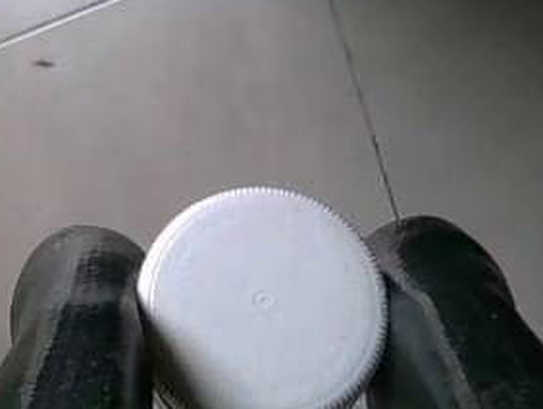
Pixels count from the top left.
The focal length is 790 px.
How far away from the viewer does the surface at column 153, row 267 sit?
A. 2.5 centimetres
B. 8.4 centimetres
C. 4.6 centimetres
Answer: B. 8.4 centimetres
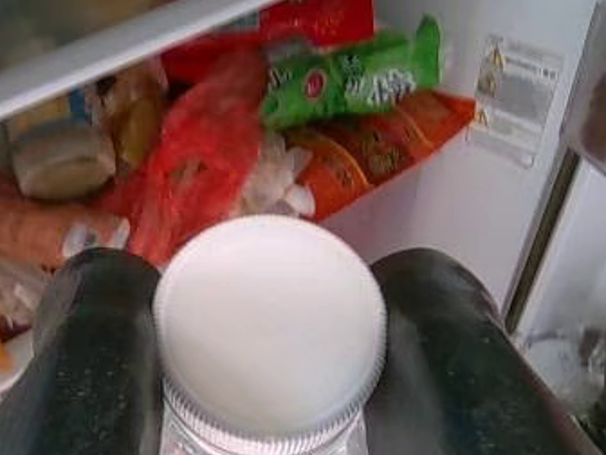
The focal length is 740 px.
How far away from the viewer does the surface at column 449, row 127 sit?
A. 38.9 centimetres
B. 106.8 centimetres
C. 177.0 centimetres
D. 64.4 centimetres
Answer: D. 64.4 centimetres
